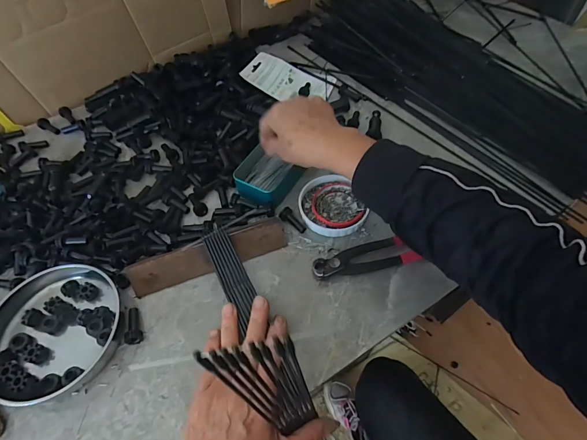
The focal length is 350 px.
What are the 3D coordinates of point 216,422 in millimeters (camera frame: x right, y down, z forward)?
(-65, 172, 298)

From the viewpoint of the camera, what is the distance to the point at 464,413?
1.032 meters

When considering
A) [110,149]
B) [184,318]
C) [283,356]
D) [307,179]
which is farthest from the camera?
[110,149]

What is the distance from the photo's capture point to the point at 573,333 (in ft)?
0.719

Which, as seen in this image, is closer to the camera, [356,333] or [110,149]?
[356,333]

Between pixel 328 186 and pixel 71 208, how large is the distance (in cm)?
35.1

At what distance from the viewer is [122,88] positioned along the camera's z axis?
64.3 cm

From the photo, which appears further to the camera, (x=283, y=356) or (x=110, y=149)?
(x=110, y=149)

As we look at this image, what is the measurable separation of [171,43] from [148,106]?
0.151m

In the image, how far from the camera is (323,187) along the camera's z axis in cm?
47.8

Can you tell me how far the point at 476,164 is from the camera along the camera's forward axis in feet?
1.645

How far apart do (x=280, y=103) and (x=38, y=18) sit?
1.382ft

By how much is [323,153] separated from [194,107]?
294 millimetres

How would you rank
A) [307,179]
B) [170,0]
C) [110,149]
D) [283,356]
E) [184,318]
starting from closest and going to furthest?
[283,356], [184,318], [307,179], [110,149], [170,0]

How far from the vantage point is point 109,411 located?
0.340 metres

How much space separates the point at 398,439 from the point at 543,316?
14.27 inches

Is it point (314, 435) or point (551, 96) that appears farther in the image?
point (551, 96)

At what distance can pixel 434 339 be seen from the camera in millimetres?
1129

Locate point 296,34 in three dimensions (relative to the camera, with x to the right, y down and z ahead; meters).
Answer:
(0.005, -0.384, 0.730)

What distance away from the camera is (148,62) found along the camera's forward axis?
2.161 ft

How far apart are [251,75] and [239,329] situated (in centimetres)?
43.7

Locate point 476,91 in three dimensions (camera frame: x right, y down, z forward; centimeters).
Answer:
(28.3, -19.9, 54.5)

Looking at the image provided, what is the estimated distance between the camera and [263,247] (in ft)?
1.406
